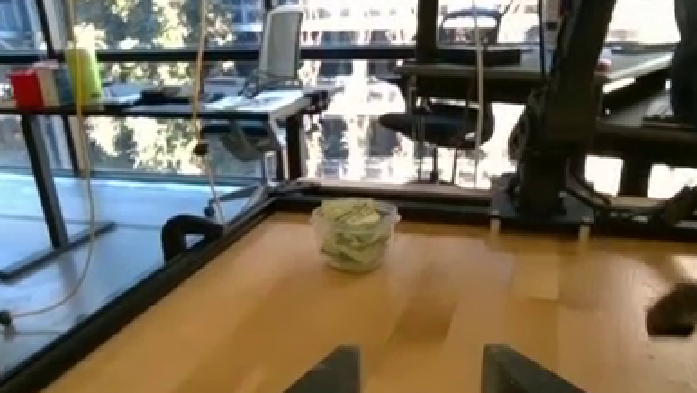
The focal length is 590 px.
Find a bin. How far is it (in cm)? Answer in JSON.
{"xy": [357, 231], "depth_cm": 63.4}
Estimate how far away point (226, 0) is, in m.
3.241
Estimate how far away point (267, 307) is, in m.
0.584
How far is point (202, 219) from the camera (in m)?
0.704
